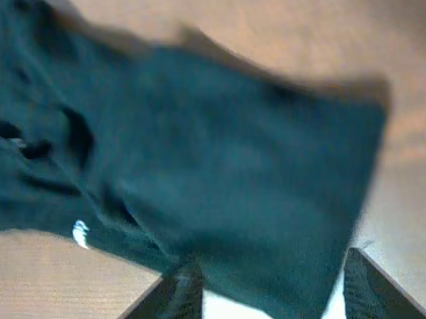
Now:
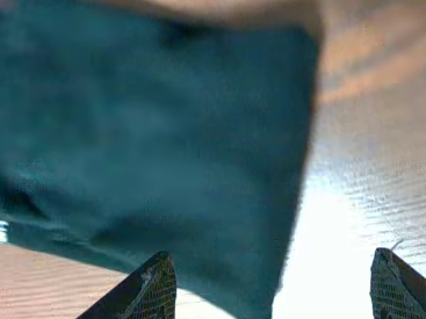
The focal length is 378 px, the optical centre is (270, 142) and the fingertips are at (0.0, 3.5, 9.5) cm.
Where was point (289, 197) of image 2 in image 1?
[347, 234]
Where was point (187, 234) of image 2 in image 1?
[255, 255]
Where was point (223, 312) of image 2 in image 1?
out of view
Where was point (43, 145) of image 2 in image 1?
[149, 165]
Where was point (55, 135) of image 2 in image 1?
[161, 158]
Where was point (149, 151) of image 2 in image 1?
[239, 183]
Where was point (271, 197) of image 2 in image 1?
[333, 233]
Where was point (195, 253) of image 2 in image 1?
[260, 272]
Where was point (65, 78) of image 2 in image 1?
[177, 115]
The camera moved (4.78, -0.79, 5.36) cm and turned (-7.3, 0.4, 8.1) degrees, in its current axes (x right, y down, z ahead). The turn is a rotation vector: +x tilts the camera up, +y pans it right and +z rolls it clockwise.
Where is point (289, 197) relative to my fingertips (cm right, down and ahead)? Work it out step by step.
In image 1: (347, 234)
Lens distortion: small
Without the rotation = (347, 234) rotated by (7.3, -0.4, -8.1) degrees = (351, 173)
Parallax in x = 351 - 289 = 62 px
Pixels from centre = 351 - 270 = 81 px
Depth = (focal length * move right - pixels from centre * move ahead) / parallax = (378 * 4.78 - 81 * 5.36) / 62 = (1806.84 - 434.16) / 62 = 1372.68 / 62 = 22.1 cm
Right of the camera = (x - centre x) * depth / focal length = (289 - 270) * 22.1 / 378 = 1.1 cm
Down from the camera = (y - centre y) * depth / focal length = (197 - 142) * 22.1 / 378 = 3.2 cm
Offset = (right, down, depth) - fingertips = (1.1, 3.2, 22.1) - (0.0, 3.5, 9.5) = (1.1, -0.3, 12.6) cm
Would closing now pinch that exact spot? no
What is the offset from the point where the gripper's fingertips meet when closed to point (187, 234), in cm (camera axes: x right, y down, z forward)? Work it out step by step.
In image 1: (255, 255)
Lens distortion: small
Without the rotation = (255, 255) rotated by (7.3, -0.4, -8.1) degrees = (265, 205)
Parallax in x = 265 - 187 = 78 px
Pixels from centre = 265 - 270 = -5 px
Depth = (focal length * move right - pixels from centre * move ahead) / parallax = (378 * 4.78 - (-5) * 5.36) / 78 = (1806.84 - (-26.8)) / 78 = 1833.64 / 78 = 23.5 cm
Right of the camera = (x - centre x) * depth / focal length = (187 - 270) * 23.5 / 378 = -5.2 cm
Down from the camera = (y - centre y) * depth / focal length = (234 - 142) * 23.5 / 378 = 5.7 cm
Offset = (right, down, depth) - fingertips = (-5.2, 5.7, 23.5) - (0.0, 3.5, 9.5) = (-5.2, 2.2, 14.0) cm
Would closing now pinch that exact spot? no
